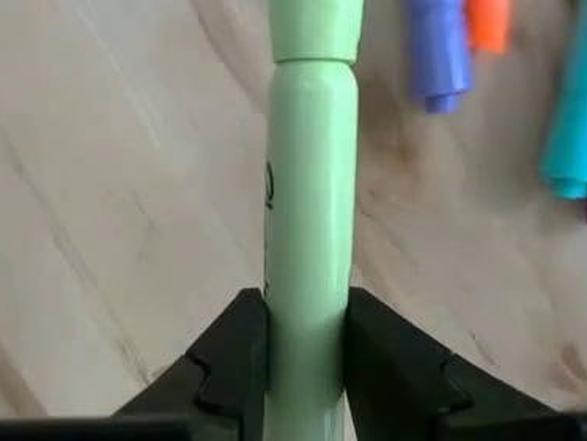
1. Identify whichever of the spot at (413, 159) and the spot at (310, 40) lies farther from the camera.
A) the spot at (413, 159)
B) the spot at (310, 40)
A
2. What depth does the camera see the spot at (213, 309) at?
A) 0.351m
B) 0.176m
B
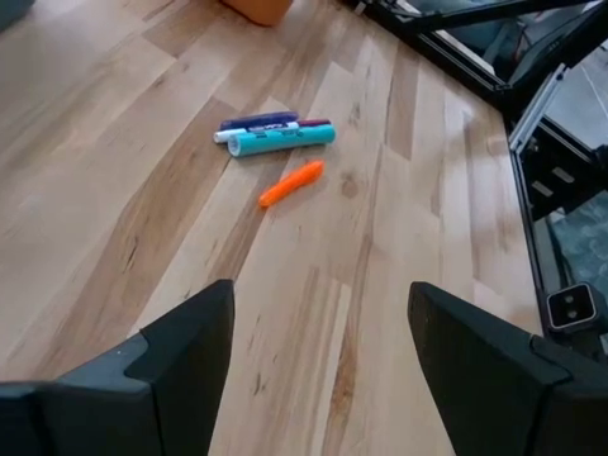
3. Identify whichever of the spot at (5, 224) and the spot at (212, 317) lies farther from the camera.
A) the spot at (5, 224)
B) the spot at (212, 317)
A
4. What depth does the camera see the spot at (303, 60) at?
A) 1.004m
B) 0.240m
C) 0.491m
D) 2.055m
C
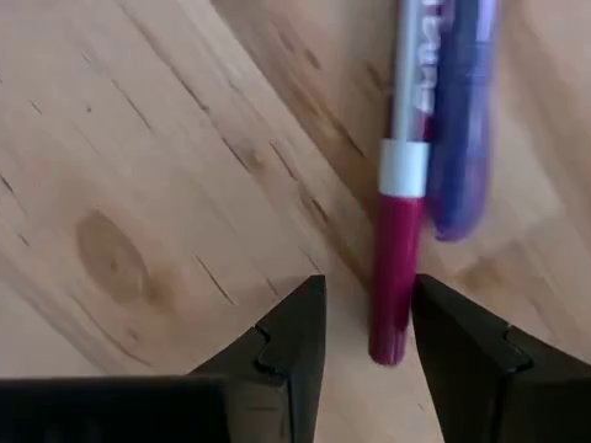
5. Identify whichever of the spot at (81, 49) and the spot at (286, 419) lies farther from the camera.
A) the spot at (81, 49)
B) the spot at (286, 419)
A
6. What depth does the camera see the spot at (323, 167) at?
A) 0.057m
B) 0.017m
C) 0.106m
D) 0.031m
C
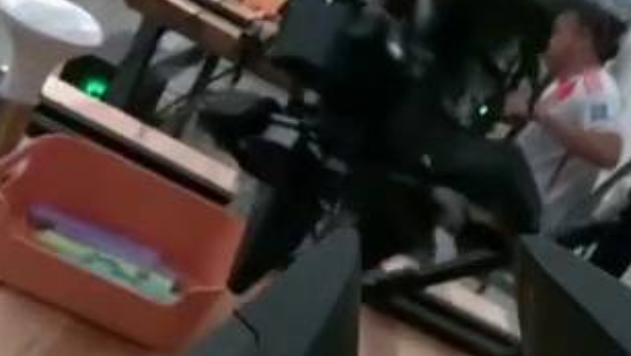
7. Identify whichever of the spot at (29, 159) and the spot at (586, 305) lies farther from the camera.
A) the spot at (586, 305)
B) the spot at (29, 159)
B
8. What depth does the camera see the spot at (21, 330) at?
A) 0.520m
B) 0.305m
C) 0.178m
A
